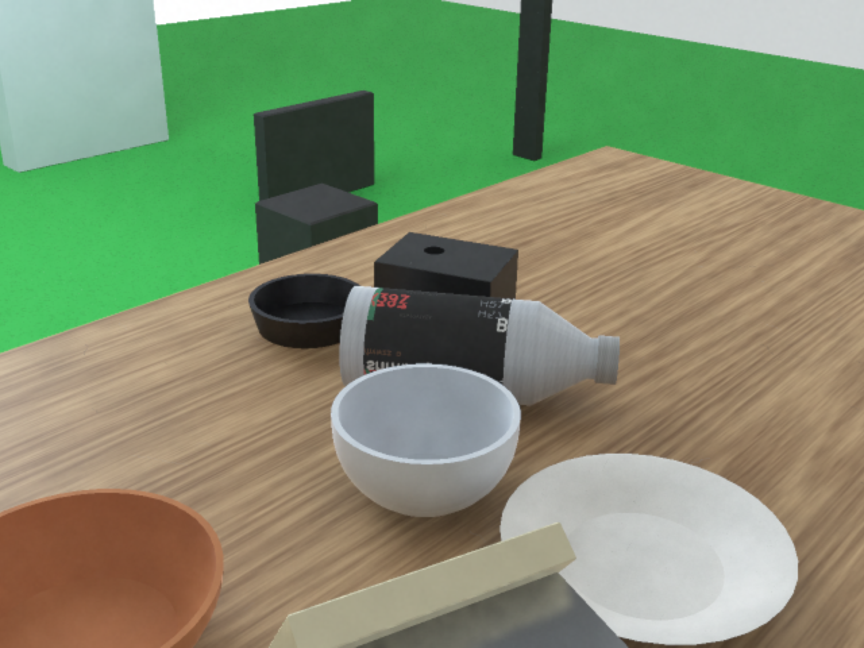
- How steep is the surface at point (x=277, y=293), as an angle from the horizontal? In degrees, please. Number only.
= 76
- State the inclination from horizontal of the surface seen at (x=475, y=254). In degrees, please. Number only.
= 0
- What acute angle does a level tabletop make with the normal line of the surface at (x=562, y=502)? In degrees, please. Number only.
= 60
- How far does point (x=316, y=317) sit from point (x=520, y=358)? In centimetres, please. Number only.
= 19.8
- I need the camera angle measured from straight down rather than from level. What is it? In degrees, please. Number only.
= 63
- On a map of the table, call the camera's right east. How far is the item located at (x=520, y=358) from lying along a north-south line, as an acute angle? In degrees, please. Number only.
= 81
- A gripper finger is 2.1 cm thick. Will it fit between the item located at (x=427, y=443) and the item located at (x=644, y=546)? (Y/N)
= N
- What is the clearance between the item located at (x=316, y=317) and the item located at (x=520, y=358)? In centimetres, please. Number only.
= 2.4
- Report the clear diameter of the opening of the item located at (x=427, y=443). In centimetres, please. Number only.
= 9.4
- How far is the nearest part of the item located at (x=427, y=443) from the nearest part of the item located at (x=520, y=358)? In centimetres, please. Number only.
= 2.2
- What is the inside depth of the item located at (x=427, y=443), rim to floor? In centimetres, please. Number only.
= 4.7
